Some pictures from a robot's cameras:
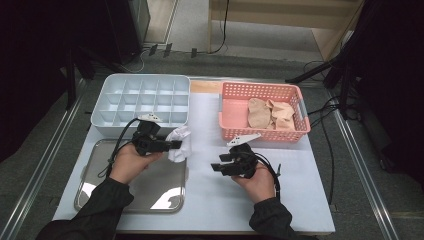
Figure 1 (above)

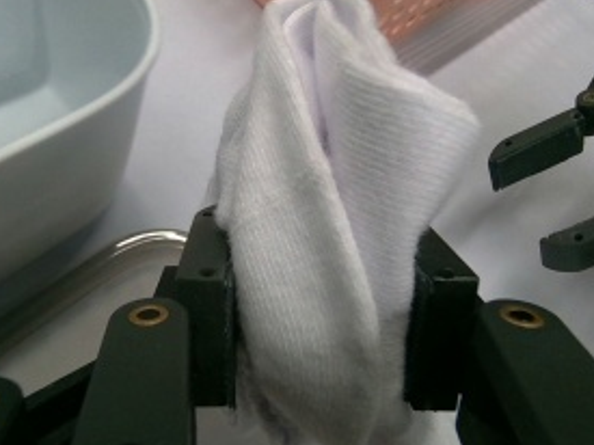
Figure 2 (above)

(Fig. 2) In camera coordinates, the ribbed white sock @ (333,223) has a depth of 77 millimeters.
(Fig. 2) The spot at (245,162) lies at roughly 83 millimeters from the camera.
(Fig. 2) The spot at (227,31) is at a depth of 245 millimeters.
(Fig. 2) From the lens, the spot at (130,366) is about 58 millimeters away.
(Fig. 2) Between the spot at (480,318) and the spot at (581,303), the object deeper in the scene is the spot at (581,303).
